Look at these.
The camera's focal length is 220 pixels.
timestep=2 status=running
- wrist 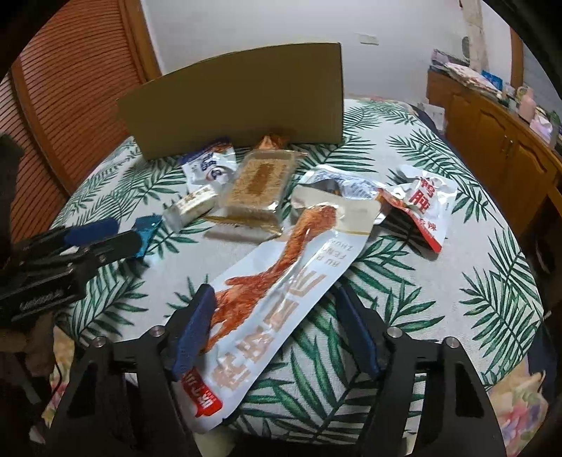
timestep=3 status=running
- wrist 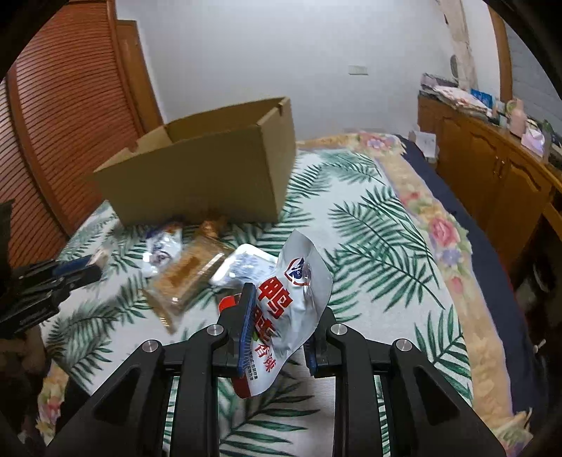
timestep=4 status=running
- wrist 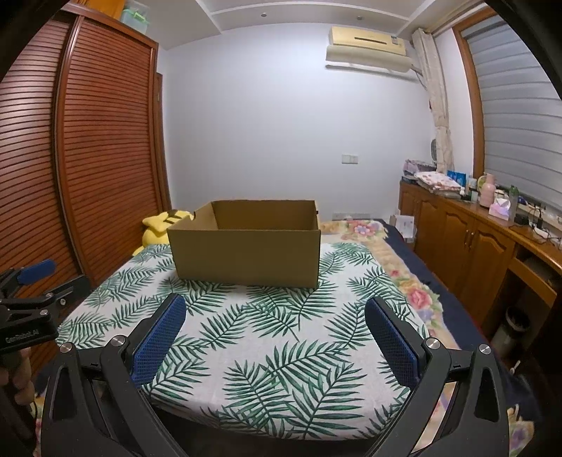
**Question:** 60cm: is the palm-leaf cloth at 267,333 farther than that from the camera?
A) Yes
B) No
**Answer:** B

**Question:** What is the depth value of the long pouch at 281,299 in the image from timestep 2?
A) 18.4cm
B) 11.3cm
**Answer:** B

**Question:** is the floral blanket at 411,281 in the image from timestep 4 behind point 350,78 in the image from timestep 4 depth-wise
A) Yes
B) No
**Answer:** B

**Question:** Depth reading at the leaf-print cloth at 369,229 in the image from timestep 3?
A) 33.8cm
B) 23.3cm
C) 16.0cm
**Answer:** B

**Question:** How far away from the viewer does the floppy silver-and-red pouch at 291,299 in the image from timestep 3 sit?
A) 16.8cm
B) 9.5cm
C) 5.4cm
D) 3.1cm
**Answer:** B

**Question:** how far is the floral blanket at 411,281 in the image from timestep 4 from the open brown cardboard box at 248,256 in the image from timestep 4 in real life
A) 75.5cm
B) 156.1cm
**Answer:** A

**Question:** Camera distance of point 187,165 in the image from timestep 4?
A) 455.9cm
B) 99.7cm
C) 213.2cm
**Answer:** C

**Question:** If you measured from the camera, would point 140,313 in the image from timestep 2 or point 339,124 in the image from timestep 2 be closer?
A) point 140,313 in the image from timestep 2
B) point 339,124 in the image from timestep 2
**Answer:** A

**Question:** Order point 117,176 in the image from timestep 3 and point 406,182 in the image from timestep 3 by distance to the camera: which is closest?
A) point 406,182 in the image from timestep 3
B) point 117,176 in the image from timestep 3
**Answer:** B

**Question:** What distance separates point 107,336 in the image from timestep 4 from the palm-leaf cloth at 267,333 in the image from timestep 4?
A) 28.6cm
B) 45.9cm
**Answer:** A

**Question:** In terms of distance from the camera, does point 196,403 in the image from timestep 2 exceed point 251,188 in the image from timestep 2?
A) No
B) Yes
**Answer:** A

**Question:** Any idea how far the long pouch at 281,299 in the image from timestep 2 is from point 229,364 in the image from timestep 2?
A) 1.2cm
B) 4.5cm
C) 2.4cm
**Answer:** B

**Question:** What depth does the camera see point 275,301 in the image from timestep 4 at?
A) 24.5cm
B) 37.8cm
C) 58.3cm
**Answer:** B

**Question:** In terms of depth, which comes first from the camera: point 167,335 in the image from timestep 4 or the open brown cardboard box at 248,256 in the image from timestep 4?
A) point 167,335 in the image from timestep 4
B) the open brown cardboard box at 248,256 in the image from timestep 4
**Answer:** A

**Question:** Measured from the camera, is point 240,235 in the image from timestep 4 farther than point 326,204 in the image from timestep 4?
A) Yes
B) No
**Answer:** B

